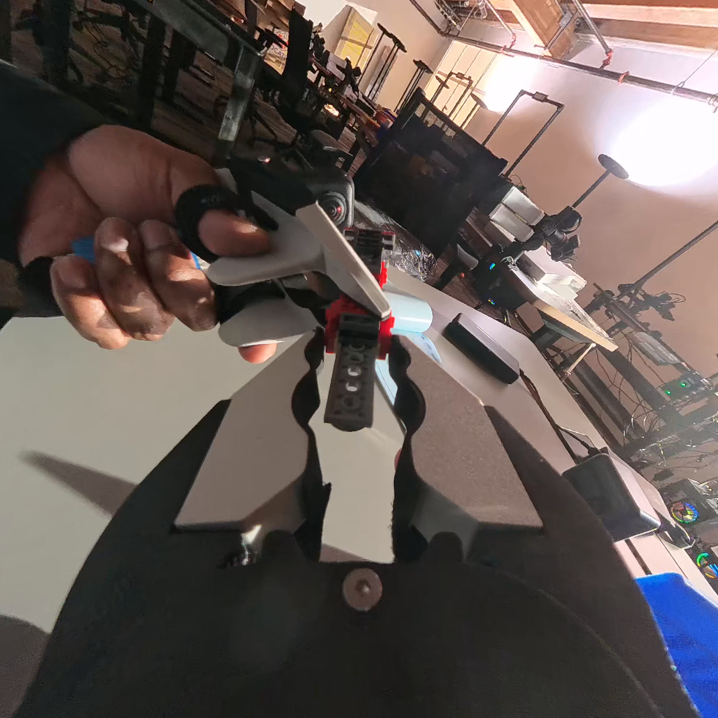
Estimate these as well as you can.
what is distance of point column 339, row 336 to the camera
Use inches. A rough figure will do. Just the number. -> 5
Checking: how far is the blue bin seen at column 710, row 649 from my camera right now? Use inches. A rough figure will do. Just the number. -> 7
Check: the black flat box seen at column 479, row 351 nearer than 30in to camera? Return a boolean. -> true
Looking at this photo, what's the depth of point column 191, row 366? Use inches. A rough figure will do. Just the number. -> 9
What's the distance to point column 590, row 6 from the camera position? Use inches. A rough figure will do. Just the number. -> 162
